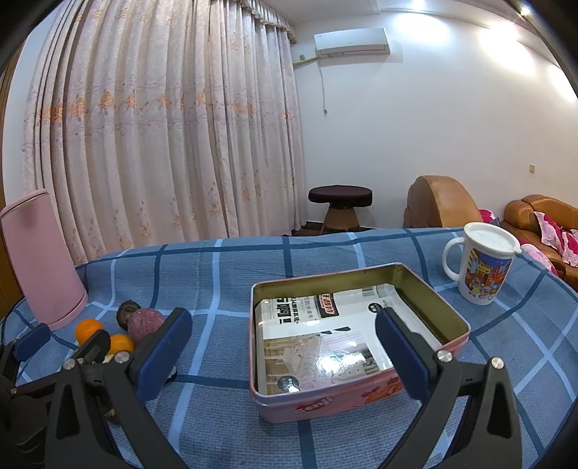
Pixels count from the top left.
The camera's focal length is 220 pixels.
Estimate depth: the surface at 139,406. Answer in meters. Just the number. 0.040
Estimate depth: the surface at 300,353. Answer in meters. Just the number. 0.208
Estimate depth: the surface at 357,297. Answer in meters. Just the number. 0.275
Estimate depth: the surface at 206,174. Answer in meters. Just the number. 1.246
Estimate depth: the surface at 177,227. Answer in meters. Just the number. 1.161
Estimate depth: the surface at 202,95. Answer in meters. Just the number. 1.040
